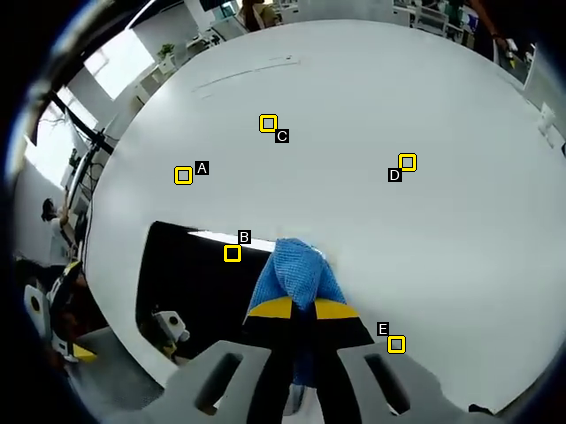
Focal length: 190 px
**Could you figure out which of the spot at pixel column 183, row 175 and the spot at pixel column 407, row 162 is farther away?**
the spot at pixel column 183, row 175

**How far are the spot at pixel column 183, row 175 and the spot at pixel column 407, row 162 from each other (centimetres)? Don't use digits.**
twenty-seven centimetres

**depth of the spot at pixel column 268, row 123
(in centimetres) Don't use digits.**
twenty-two centimetres

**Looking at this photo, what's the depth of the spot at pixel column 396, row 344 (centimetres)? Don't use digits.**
ten centimetres

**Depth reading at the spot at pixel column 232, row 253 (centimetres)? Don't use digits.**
fifteen centimetres

